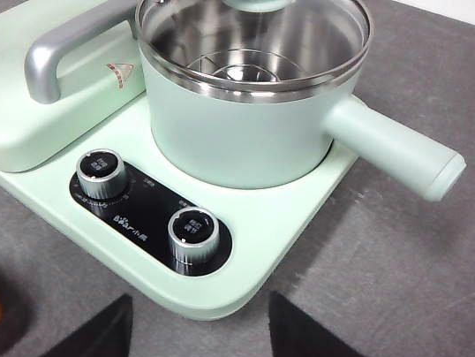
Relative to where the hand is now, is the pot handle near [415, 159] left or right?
right
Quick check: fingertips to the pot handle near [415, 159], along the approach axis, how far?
roughly 4.8 in
